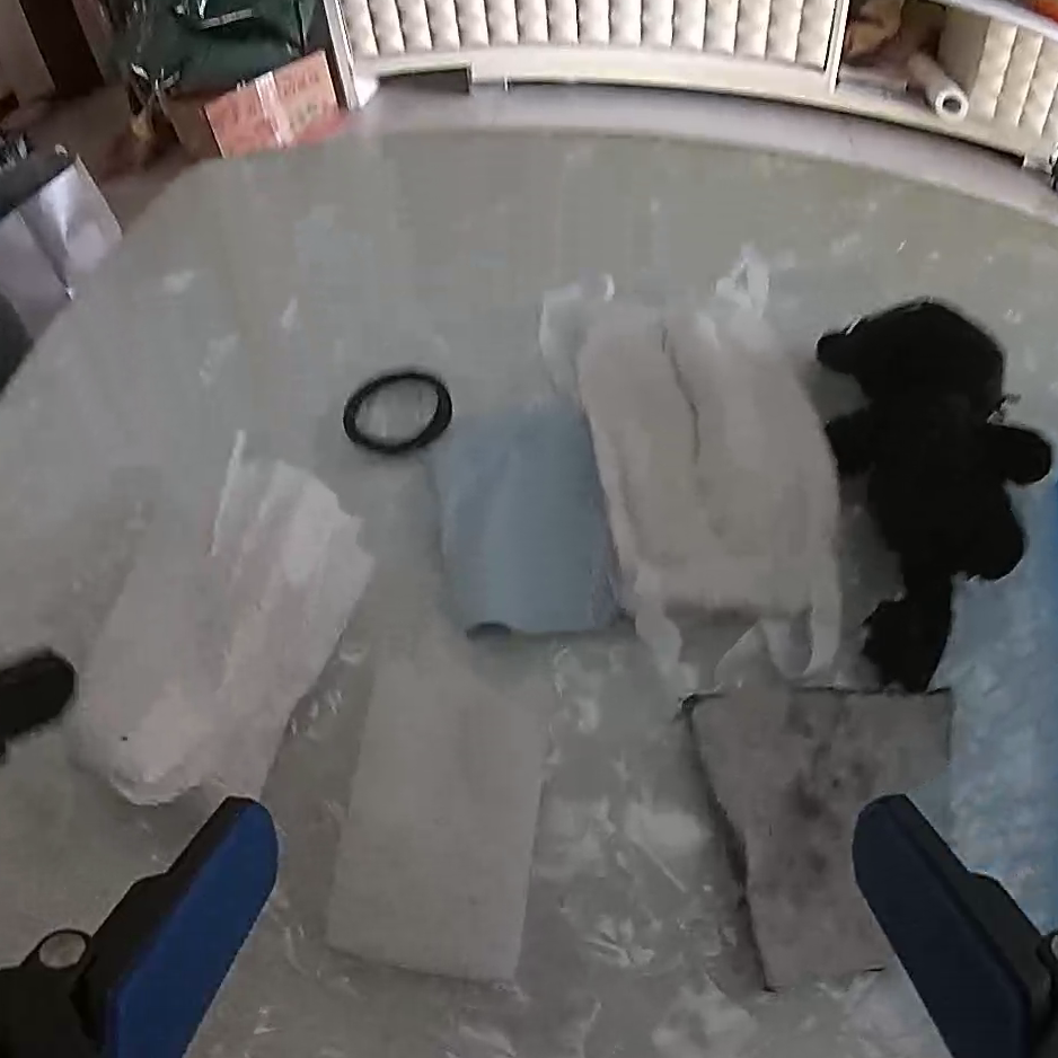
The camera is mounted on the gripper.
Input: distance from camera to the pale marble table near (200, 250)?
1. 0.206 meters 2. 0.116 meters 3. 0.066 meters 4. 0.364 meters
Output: 4
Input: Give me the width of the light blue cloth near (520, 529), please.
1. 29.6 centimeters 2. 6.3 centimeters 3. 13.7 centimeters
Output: 2
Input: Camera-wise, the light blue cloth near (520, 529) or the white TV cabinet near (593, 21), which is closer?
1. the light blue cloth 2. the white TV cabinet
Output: 1
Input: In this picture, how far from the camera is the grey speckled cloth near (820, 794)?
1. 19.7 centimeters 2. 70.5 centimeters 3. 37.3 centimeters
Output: 1
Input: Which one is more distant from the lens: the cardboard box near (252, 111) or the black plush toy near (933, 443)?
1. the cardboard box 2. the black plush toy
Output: 1
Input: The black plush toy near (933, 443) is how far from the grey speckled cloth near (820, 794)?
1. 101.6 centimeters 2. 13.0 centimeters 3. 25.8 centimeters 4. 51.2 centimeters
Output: 2
